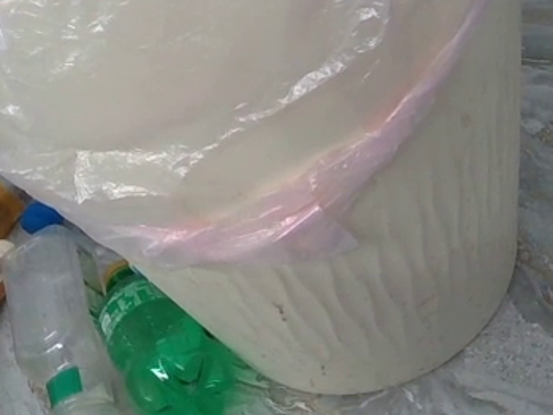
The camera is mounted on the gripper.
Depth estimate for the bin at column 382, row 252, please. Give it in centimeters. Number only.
24.8
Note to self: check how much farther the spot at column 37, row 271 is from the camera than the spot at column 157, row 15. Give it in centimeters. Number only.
30.2
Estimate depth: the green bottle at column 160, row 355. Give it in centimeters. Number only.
36.5
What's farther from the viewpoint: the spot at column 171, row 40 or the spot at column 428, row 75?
spot at column 428, row 75
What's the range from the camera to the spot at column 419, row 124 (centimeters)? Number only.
20.2
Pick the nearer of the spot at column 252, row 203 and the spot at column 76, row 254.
spot at column 252, row 203
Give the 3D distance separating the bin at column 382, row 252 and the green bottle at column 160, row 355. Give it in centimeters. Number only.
17.5
